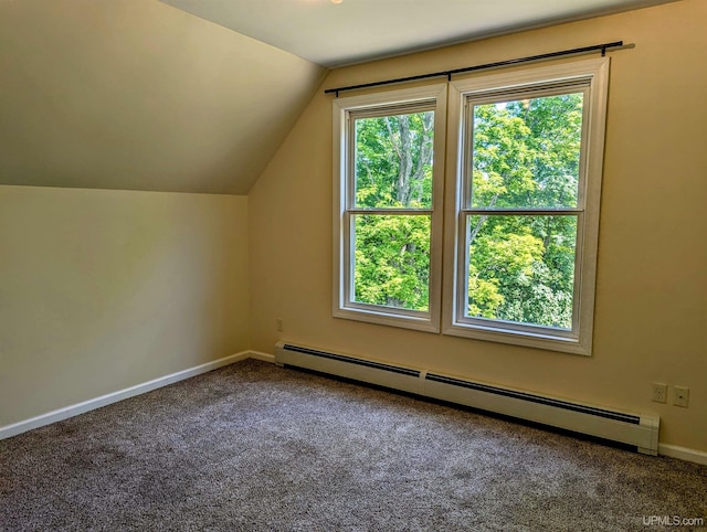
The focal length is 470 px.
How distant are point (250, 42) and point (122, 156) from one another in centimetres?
112

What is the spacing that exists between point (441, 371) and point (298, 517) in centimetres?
162

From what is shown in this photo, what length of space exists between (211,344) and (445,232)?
2.23 m

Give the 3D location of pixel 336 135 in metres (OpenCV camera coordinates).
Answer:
(-0.14, -1.04, 3.69)

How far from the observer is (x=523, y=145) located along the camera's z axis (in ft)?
9.89

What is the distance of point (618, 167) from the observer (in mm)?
2666

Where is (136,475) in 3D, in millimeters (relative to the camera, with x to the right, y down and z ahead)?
(-1104, 1065, 2373)

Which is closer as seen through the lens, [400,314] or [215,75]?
[215,75]

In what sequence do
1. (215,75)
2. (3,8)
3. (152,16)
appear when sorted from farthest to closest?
(215,75), (152,16), (3,8)

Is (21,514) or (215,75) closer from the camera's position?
(21,514)

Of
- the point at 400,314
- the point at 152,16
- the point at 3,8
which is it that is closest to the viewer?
the point at 3,8

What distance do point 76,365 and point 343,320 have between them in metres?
1.92

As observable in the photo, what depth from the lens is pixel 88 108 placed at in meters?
2.67

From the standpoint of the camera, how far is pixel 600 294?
2771mm

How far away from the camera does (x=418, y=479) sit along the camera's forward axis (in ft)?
7.74

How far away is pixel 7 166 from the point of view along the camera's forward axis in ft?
8.60

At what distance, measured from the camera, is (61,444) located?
2688 mm

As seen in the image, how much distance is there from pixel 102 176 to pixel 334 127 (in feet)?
5.60

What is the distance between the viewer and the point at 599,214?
2.73 metres

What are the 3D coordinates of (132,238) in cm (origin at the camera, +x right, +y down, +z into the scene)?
(-161, -20, 340)

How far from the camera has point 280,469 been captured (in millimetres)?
2439

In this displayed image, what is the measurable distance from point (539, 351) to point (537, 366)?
4.1 inches

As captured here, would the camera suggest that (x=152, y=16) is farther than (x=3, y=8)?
Yes
